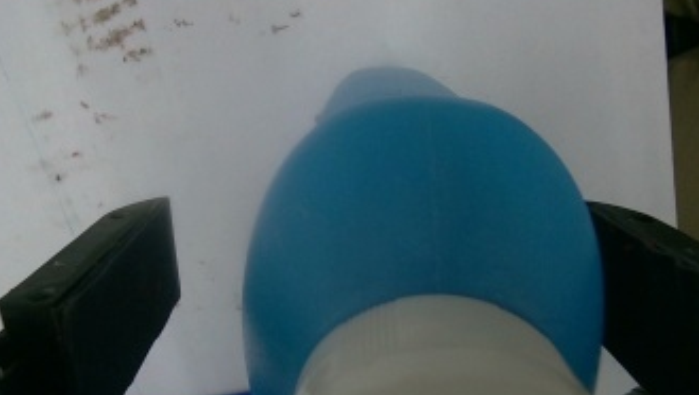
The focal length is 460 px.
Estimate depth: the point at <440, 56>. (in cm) The estimated depth of the point at <440, 56> from the camera is 20.5 cm.
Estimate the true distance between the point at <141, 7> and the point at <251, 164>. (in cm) In the real scene, the point at <141, 7> and the point at <251, 164> are separated by 8.7 cm, point to point.
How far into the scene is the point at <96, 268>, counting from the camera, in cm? Measured from the camera, the point at <96, 268> is 6.9 cm away.
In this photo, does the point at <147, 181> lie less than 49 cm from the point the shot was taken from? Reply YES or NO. YES
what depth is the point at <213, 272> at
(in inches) From the lens, the point at <213, 272> is about 9.4 in away.
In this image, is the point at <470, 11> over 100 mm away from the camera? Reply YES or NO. YES
